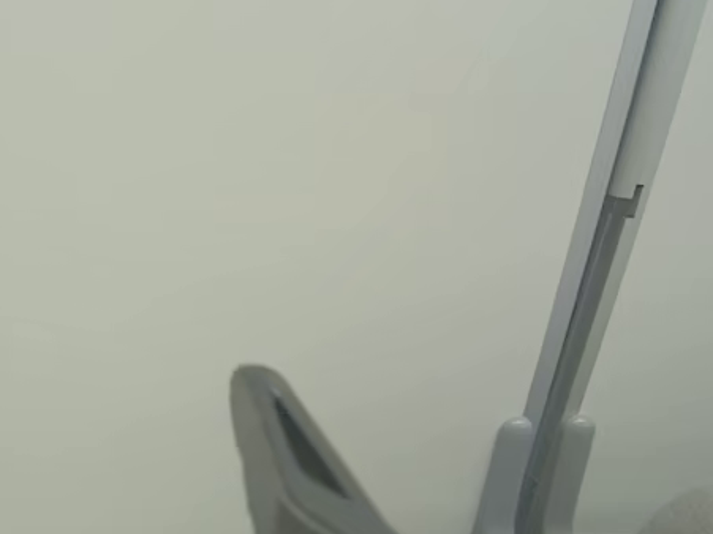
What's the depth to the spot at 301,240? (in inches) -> 29.9 inches
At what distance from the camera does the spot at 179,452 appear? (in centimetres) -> 77.2 centimetres
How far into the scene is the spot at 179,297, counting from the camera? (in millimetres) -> 725 millimetres
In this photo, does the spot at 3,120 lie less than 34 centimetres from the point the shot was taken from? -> nope
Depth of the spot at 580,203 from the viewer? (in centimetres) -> 87.8 centimetres
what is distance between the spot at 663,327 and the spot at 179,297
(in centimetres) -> 54.8 centimetres
